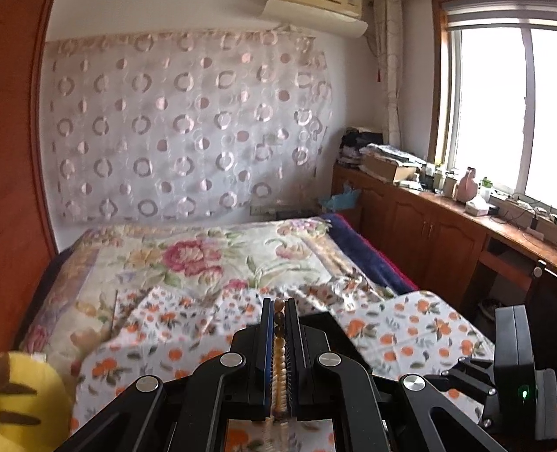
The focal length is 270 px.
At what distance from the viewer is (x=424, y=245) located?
58.99 inches

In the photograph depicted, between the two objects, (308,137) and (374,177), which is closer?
(374,177)

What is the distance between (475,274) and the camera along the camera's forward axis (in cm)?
116.8

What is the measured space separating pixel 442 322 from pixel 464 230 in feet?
3.462

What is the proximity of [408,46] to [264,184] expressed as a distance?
70.04 inches

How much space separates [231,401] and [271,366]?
2.0 centimetres

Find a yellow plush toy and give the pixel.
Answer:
(12, 415)

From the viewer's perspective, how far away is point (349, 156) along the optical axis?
223.6 cm

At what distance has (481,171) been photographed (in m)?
1.395

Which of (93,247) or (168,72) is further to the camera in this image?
(168,72)

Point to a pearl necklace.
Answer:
(279, 362)

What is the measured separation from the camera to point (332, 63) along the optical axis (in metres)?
2.006

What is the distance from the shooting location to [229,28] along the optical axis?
64.76 inches

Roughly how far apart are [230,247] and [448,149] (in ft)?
5.837

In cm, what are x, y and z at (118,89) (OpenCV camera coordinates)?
(-115.8, -100.8, 153.2)

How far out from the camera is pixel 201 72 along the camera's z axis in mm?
1714

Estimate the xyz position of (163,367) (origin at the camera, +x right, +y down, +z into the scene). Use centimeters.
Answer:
(-16.4, 19.9, 32.2)

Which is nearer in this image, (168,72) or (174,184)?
(168,72)

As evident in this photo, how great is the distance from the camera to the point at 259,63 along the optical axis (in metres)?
1.823
